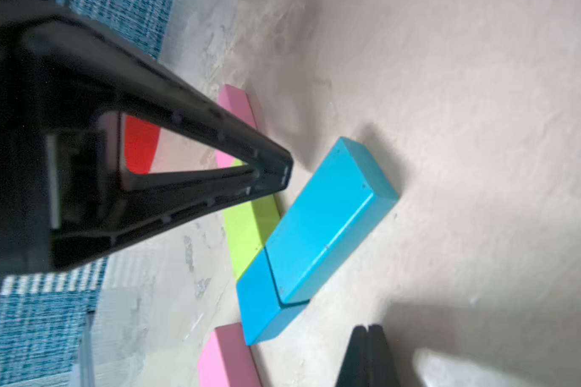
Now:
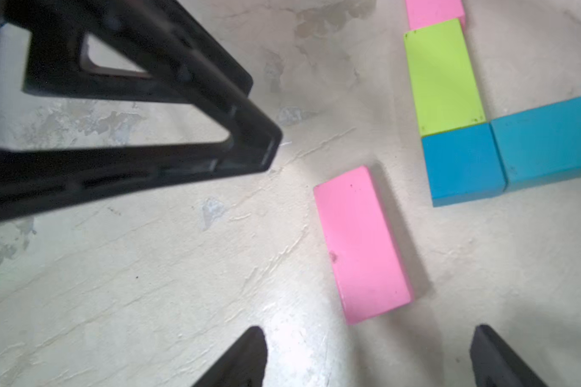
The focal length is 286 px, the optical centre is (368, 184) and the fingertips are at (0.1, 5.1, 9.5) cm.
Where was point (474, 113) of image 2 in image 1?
[255, 242]
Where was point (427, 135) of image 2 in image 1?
[238, 279]
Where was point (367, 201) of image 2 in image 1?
[219, 367]
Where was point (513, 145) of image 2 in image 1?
[279, 262]
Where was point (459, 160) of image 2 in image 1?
[254, 297]
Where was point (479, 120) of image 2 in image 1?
[258, 247]
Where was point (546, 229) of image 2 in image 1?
[344, 325]
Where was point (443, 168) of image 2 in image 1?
[247, 310]
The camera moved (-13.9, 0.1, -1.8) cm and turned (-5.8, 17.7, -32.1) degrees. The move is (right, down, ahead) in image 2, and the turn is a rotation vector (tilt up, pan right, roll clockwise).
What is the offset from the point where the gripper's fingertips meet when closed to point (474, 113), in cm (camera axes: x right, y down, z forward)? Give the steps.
Match in image 1: (255, 242)
Lens distortion: small
Corrected for the turn = (255, 242) rotated by (5.8, -17.7, 32.1) degrees = (131, 112)
Parallax in x = 131 − 474 = -343 px
Pixels from centre = 131 − 368 = -237 px
Depth = (focal length × move right − pixels from centre × move ahead) ÷ parallax = (286 × (-13.9) − (-237) × (-1.8)) ÷ (-343) = (-3975.4 − 426.6) ÷ (-343) = -4402 ÷ (-343) = 12.8 cm
Right of the camera ≈ 4.8 cm
Down from the camera ≈ -3.0 cm
From the fingertips = (right, down, depth) − fingertips = (4.8, -3.0, 12.8) − (0.1, 5.1, 9.5) = (4.7, -8.1, 3.3) cm
Between the fingers? no
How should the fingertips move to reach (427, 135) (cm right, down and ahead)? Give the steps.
Match in image 1: (238, 279)
Lens distortion: small
Corrected for the turn = (238, 279) rotated by (5.8, -17.7, 32.1) degrees = (84, 139)
Parallax in x = 84 − 427 = -343 px
Pixels from centre = 84 − 368 = -284 px
Depth = (focal length × move right − pixels from centre × move ahead) ÷ parallax = (286 × (-13.9) − (-284) × (-1.8)) ÷ (-343) = (-3975.4 − 511.2) ÷ (-343) = -4486.6 ÷ (-343) = 13.1 cm
Right of the camera = (x − centre x) × depth ÷ focal length = (427 − 368) × 13.1 ÷ 286 = 2.7 cm
Down from the camera = (y − centre y) × depth ÷ focal length = (135 − 184) × 13.1 ÷ 286 = -2.2 cm
From the fingertips = (right, down, depth) − fingertips = (2.7, -2.2, 13.1) − (0.1, 5.1, 9.5) = (2.6, -7.3, 3.6) cm
Between the fingers? no
